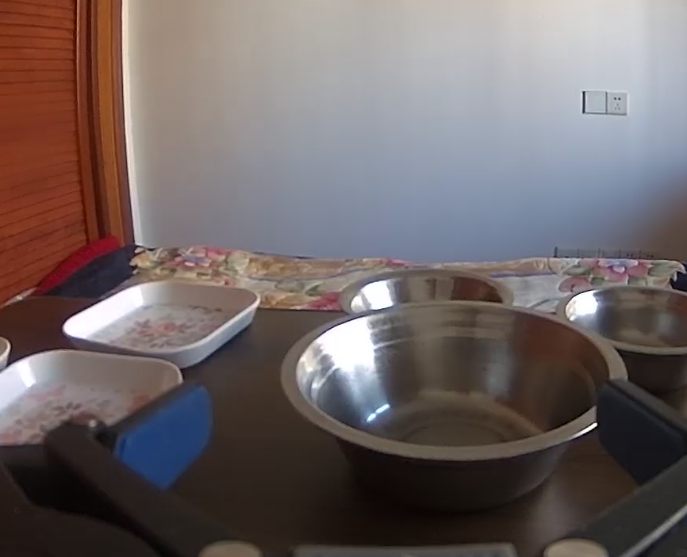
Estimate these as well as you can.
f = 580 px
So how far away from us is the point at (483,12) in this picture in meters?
Maybe 1.98 m.

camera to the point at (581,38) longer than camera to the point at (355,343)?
yes

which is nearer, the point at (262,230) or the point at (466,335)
I'd say the point at (466,335).

